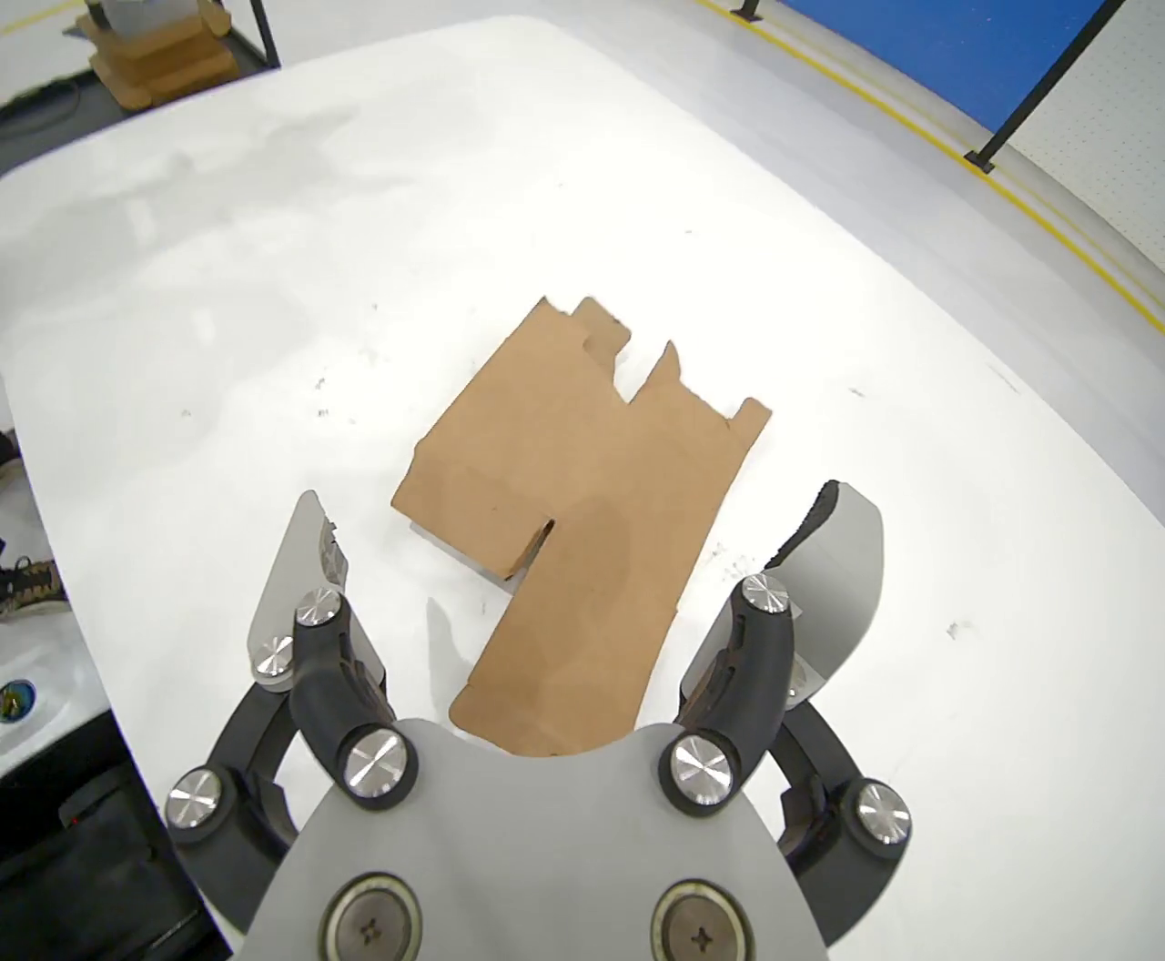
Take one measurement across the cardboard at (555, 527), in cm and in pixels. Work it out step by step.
Actual span ≈ 15.7 cm
Edges: (411, 465), (684, 584)
Span in the image = √((684 - 411)² + (584 - 465)²) = 298 px
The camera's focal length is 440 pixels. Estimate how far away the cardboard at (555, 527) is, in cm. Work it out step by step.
Depth = focal length × actual span / span in the image = 440 × 15.7 / 298 = 23.2 cm
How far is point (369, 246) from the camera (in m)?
0.310
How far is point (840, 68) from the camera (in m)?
2.005
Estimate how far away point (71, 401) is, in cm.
24.2
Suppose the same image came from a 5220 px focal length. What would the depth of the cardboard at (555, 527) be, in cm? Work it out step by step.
Depth = focal length × actual span / span in the image = 5220 × 15.7 / 298 = 275.0 cm
